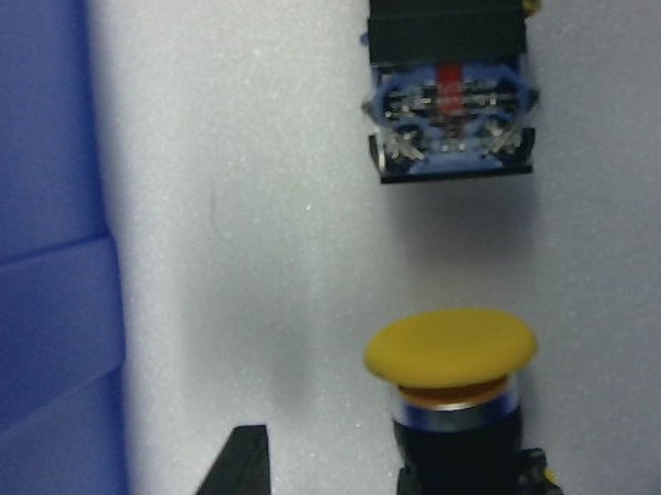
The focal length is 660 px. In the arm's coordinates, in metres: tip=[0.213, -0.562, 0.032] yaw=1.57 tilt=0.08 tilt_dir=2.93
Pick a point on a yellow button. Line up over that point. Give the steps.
Yellow button: at (461, 347)
Where the gripper would land: (477, 438)
Error right in the picture ≈ -0.004 m
Error up in the picture ≈ 0.026 m
Picture right, in the arm's axes = (cos(yaw), sin(yaw)) = (cos(1.57), sin(1.57)) = (0.001, 1.000)
Picture up, in the arm's axes = (-sin(yaw), cos(yaw)) = (-1.000, 0.001)
Move = error right · picture right + error up · picture up = -0.004 · (0.001, 1.000) + 0.026 · (-1.000, 0.001) = (-0.026, -0.004) m
New position = tip + move = (0.213, -0.562) + (-0.026, -0.004) = (0.187, -0.566) m
Length of the move = √((-0.026)² + (-0.004)²) = 0.026 m
Lined up before moving (within 0.02 m)? 0.026 ≥ 0.02, so no
